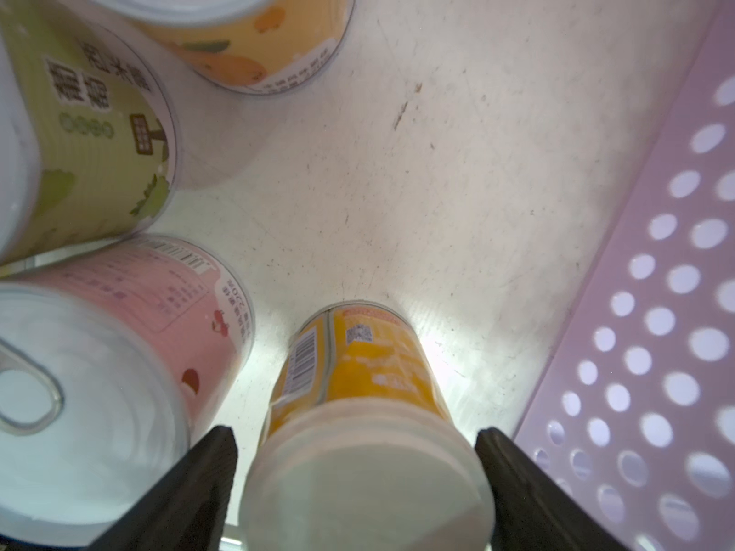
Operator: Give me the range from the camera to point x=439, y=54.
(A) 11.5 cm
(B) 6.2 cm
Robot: (A) 11.5 cm
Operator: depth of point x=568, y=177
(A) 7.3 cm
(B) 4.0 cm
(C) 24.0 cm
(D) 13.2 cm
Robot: (D) 13.2 cm
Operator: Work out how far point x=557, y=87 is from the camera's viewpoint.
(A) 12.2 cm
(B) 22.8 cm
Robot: (A) 12.2 cm
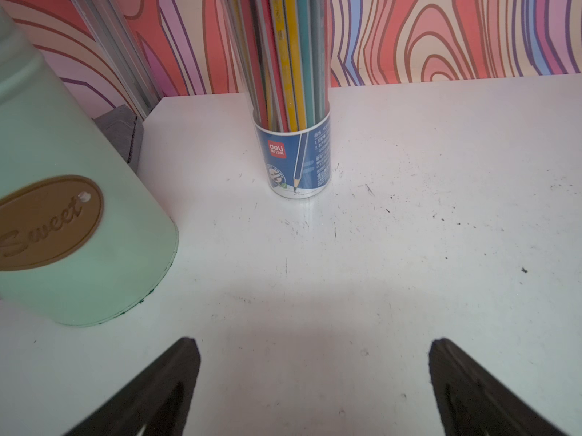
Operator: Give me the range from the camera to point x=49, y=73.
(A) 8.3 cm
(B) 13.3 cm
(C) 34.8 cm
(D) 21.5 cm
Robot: (B) 13.3 cm
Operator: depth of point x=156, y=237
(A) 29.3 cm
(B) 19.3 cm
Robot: (B) 19.3 cm
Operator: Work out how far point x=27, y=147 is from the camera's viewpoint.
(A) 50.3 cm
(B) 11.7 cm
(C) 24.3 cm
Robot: (B) 11.7 cm
